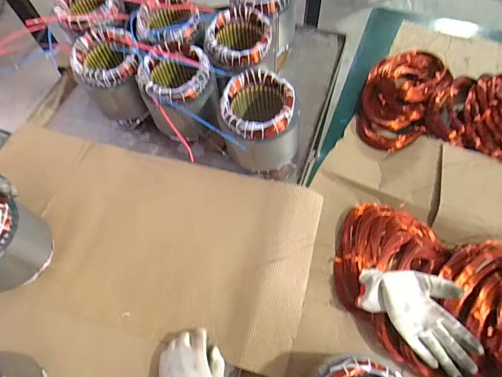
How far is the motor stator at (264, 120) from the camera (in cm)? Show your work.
Edge pixels: (258, 67), (258, 173)
True size: about 21.1 cm
Size in the image = 173 - 67 = 106 px
Focal length: about 340 px
Depth = focal length * true size / size in the image = 340 * 21.1 / 106 = 67.7 cm
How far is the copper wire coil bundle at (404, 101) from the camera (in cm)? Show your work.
Edge pixels: (424, 51), (374, 148)
True size: about 27.1 cm
Size in the image = sqrt((424 - 374)^2 + (148 - 51)^2) = 109 px
Depth = focal length * true size / size in the image = 340 * 27.1 / 109 = 84.5 cm
